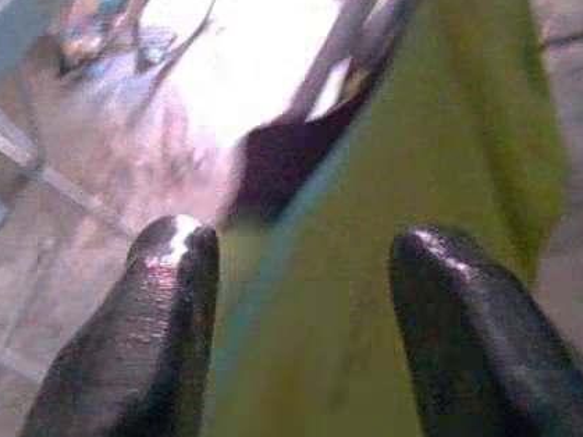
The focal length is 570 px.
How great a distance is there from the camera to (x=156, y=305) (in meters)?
0.07

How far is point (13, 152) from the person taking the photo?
3.195 ft

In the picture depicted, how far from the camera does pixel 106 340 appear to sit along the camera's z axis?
0.06m

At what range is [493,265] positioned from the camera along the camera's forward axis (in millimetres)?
81

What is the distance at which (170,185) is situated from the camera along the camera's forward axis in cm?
140.4

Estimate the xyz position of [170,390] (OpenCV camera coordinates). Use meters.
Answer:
(-0.013, 0.018, 0.058)

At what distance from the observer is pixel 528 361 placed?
0.203 ft

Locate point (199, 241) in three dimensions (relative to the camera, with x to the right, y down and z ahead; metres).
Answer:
(-0.014, 0.004, 0.086)

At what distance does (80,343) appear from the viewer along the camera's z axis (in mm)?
63

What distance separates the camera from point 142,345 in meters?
0.06

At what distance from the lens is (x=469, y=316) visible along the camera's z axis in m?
0.07

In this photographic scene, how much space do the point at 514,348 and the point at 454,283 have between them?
1.5 centimetres

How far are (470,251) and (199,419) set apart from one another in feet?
0.15

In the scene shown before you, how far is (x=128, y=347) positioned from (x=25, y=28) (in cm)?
56.8

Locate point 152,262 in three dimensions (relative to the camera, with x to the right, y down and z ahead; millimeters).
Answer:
(-19, 6, 76)
